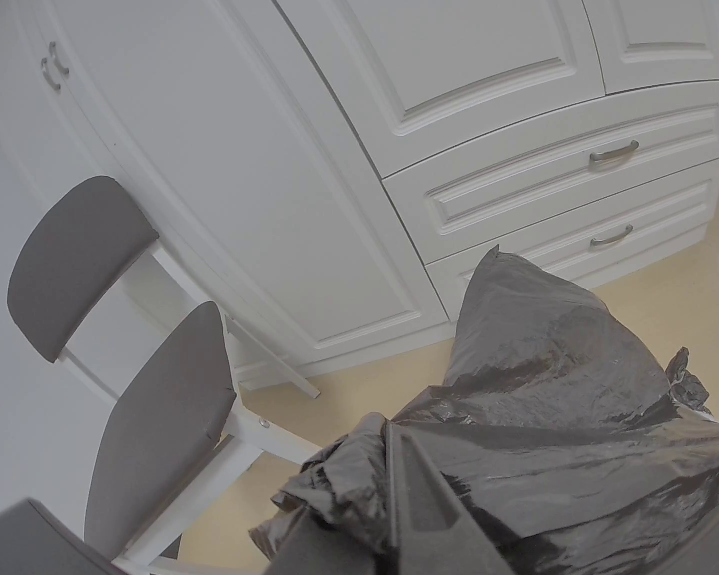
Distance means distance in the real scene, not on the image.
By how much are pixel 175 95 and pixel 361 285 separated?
0.481 m

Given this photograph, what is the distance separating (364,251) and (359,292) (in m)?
0.102

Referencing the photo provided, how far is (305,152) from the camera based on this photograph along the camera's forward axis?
14.49 inches

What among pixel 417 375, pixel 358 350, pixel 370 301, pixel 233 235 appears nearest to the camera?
pixel 233 235

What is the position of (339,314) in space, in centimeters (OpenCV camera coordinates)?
(-4.7, 6.3, 59.9)

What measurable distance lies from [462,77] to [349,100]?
16.0cm

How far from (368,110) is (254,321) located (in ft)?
1.749

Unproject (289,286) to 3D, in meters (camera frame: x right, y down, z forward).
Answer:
(-0.150, -0.002, 0.550)

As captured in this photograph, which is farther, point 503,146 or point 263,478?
point 263,478

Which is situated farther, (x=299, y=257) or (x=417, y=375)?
(x=417, y=375)

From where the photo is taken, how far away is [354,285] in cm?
53.6

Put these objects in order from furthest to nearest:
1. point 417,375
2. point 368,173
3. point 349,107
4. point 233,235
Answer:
point 417,375
point 233,235
point 368,173
point 349,107

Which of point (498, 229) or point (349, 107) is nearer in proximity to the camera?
point (349, 107)

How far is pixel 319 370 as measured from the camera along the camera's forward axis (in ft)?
2.539

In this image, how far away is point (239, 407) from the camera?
246 millimetres

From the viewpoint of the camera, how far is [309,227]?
1.488 ft

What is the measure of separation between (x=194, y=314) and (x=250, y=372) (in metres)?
0.429

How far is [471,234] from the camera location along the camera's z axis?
436mm

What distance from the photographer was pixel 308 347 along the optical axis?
2.260ft

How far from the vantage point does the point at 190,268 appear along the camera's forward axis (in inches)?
20.89

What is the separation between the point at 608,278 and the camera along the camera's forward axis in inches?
18.51

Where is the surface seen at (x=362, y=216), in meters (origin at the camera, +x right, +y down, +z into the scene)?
(0.005, -0.120, 0.434)

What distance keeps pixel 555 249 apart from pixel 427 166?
0.317 metres
